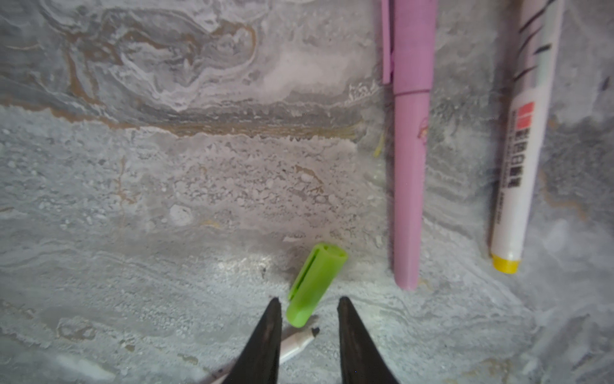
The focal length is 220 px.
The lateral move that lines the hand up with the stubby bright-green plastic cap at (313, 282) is 0.003 m right.
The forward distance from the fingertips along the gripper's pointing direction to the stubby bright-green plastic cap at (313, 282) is 0.007 m.
